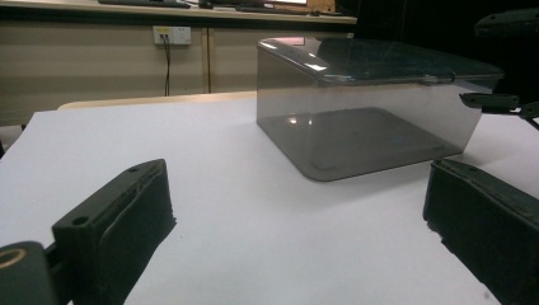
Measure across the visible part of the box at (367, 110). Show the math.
Actual size ≈ 25.0 cm
Edge pixels: (257, 107), (480, 114)
Apparent size = √((480 − 257)² + (114 − 107)²) = 223 px
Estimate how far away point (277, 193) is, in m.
0.241
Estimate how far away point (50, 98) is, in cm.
123.6
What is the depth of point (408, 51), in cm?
31.5
